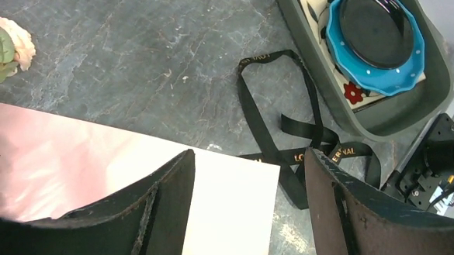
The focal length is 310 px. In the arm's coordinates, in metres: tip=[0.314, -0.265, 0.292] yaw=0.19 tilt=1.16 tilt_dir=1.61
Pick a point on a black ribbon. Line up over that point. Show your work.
Black ribbon: at (324, 140)
Spot straight below the gripper: (183, 182)
Offset right in the picture ~ 0.219 m
Offset up in the picture ~ 0.067 m
Picture right, in the arm's axes = (cos(yaw), sin(yaw)) = (cos(0.19), sin(0.19)) = (0.982, 0.189)
Picture up, in the arm's axes = (-sin(yaw), cos(yaw)) = (-0.189, 0.982)
Move = offset right * picture right + offset up * picture up = 0.219 * (0.982, 0.189) + 0.067 * (-0.189, 0.982) = (0.202, 0.107) m
Target = tip + move = (0.314, -0.265) + (0.202, 0.107) = (0.516, -0.158) m
Length of the move = sqrt(0.202**2 + 0.107**2) = 0.229 m
Lined up before the move (within 0.02 m)? 0.229 >= 0.02, so no
